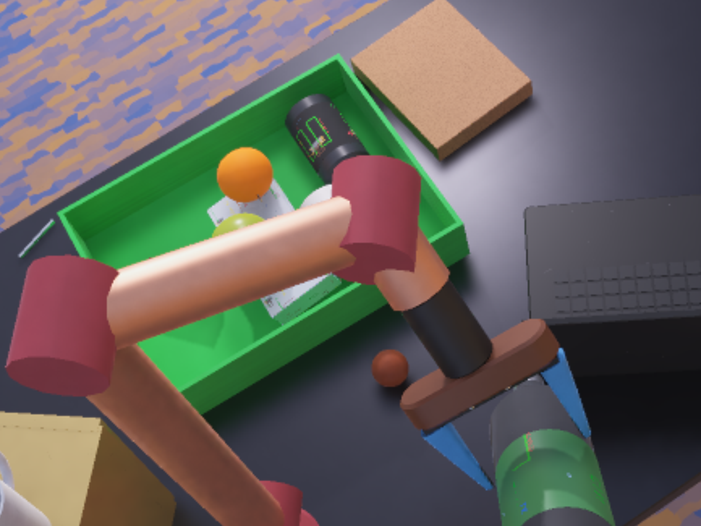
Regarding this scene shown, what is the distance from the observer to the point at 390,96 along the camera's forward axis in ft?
5.557

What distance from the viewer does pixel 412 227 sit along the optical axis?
102.8 cm

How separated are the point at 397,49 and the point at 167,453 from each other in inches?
30.74

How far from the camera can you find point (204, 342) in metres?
1.609

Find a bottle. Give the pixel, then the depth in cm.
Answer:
(554, 510), 101.4 cm

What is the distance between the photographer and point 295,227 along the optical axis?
3.291 feet

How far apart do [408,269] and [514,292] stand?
55.5 centimetres

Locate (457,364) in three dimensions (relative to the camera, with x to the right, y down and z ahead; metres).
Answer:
(0.086, 0.082, 1.074)

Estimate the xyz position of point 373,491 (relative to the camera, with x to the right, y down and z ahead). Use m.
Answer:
(0.025, 0.253, 1.489)

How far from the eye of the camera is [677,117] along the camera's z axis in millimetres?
1640

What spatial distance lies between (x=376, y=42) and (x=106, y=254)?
1.445 ft

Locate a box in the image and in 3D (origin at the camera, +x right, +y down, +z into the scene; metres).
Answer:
[441,78], at (0.115, -0.235, 1.693)

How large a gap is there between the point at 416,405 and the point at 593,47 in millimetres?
775

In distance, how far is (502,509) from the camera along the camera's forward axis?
108.0 centimetres

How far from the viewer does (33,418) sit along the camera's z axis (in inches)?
52.22

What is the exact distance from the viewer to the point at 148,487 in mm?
1436

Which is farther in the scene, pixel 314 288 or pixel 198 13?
pixel 198 13
